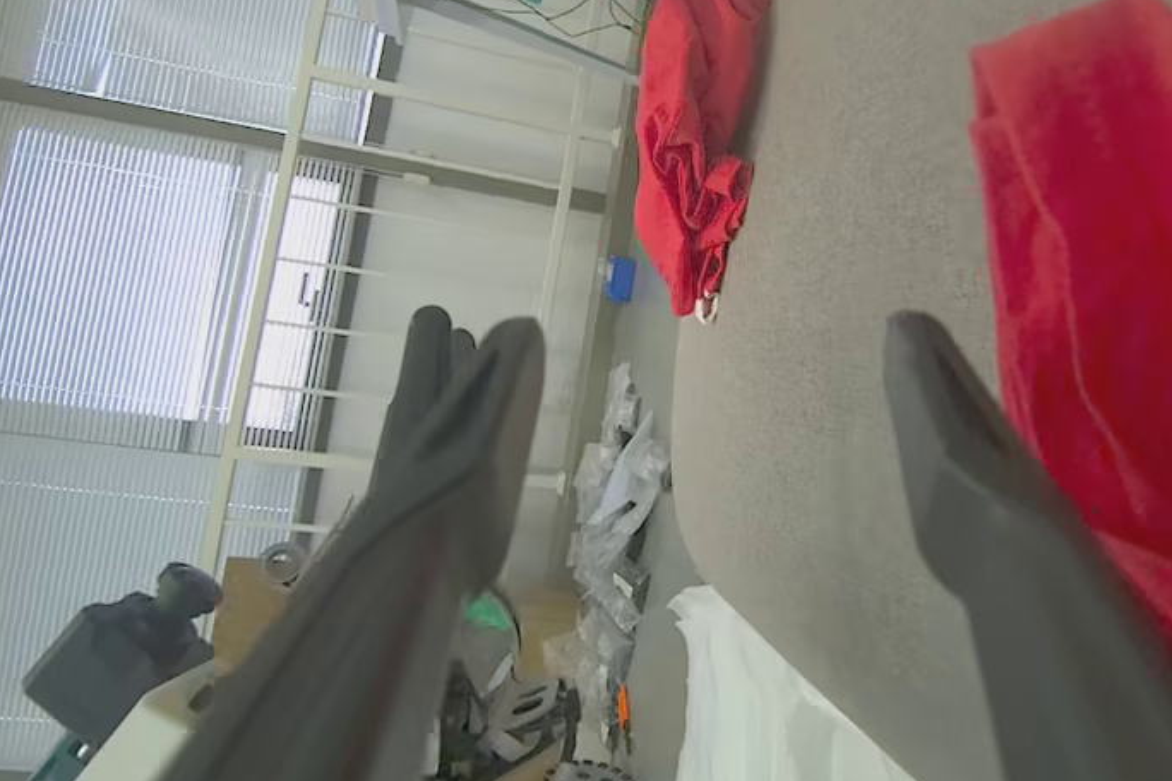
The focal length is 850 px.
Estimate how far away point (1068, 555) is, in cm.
6.9
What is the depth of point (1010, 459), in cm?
8.1
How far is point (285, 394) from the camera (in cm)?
226.2
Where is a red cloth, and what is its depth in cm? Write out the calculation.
Location: (711, 4)
Edges: (636, 122), (731, 133)
Apparent size = √((731 − 636)² + (133 − 122)²) = 96 px
Actual size ≈ 4.8 cm
Distance = focal length × actual size ÷ apparent size = 850 × 4.8 ÷ 96 = 42.5 cm
